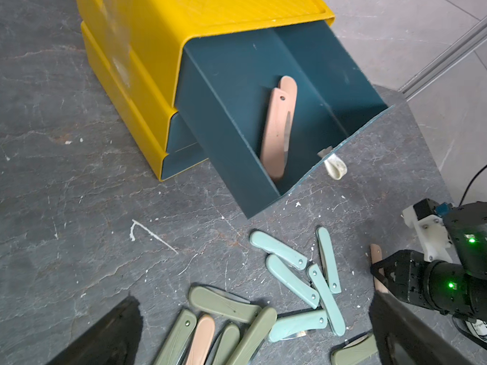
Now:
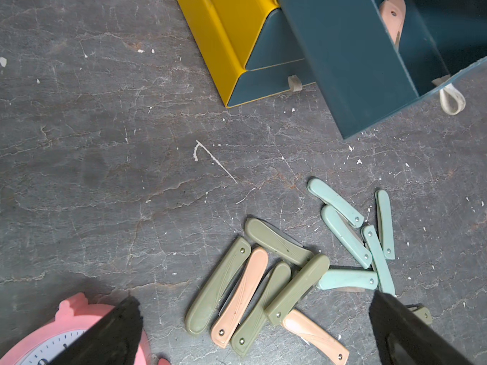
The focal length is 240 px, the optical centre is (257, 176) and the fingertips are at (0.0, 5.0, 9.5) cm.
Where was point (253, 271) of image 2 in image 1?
[200, 342]
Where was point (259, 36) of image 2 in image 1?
[169, 132]
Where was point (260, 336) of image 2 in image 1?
out of view
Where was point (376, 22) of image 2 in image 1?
[240, 139]
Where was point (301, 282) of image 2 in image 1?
[250, 340]
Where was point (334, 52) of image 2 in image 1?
[222, 155]
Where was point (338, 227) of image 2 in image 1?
[283, 274]
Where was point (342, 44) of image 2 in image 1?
[225, 151]
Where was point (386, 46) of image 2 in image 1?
[251, 157]
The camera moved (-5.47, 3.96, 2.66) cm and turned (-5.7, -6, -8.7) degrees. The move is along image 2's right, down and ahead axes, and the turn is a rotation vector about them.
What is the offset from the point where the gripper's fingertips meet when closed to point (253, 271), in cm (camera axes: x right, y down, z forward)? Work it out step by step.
In image 1: (200, 342)
Lens distortion: small
Corrected for the turn = (200, 342) rotated by (5.7, 6, 8.7) degrees = (208, 298)
Disparity in x = 208 - 253 = -45 px
Pixels from centre = 208 - 257 = -49 px
Depth = (focal length · move right - pixels from centre · move ahead) / disparity = (240 · (-5.47) - (-49) · 2.66) / (-45) = (-1312.8 - (-130.34)) / (-45) = -1182.46 / (-45) = 26.3 cm
Right of the camera ≈ -0.4 cm
Down from the camera ≈ 9.7 cm
From the fingertips = (right, down, depth) - fingertips = (-0.4, 9.7, 26.3) - (0.0, 5.0, 9.5) = (-0.4, 4.7, 16.8) cm
Between the fingers? no
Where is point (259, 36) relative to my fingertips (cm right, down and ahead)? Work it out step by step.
In image 1: (169, 132)
Lens distortion: small, but non-square pixels can throw off triangulation
Depth by eye ≈ 20.9 cm
Right of the camera ≈ 0.1 cm
Down from the camera ≈ -11.4 cm
From the fingertips = (right, down, depth) - fingertips = (0.1, -11.4, 20.9) - (0.0, 5.0, 9.5) = (0.1, -16.4, 11.4) cm
Between the fingers? no
